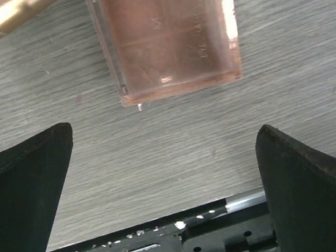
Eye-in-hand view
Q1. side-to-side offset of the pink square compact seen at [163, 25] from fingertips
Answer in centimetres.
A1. 0.1 cm to the right.

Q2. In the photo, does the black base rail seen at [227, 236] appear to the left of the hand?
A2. No.

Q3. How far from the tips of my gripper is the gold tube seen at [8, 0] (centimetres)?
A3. 8.9 cm.

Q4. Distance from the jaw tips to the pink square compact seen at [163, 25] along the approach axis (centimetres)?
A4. 4.2 cm.

